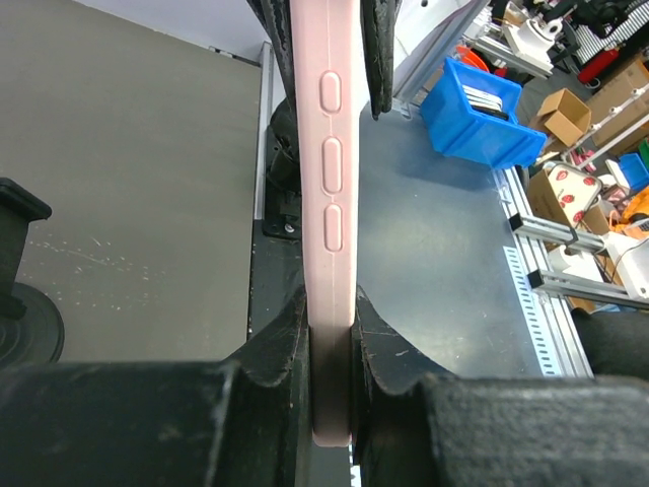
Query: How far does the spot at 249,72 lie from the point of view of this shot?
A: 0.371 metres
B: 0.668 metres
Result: B
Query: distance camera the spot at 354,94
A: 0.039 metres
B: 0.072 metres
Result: B
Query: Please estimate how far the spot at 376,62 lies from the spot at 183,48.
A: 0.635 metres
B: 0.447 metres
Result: A
